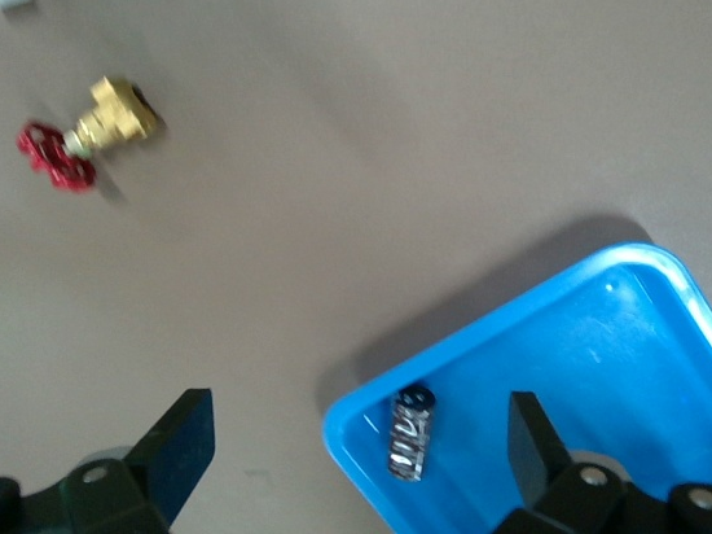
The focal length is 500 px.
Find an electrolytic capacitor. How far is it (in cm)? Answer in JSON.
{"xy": [412, 414], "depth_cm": 33.6}
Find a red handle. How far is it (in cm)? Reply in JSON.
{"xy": [39, 139], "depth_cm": 31.2}
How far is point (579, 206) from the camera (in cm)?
31.5
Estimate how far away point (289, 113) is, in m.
0.321
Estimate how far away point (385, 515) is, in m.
0.362
